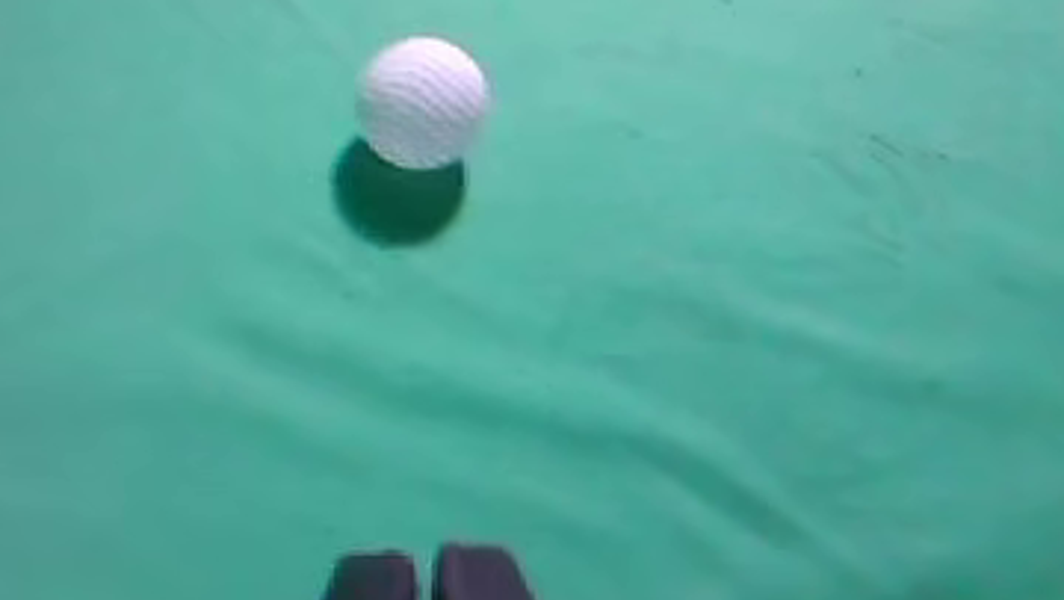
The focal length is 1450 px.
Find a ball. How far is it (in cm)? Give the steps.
Location: (424, 90)
Edges: (425, 36), (425, 169)
Apparent span = 169 - 36 = 133 px
Real span ≈ 3.9 cm
Distance = focal length × real span / apparent span = 1450 × 3.9 / 133 = 42.5 cm
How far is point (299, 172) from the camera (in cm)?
44.4
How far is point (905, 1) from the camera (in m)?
0.53
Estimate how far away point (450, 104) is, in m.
0.42
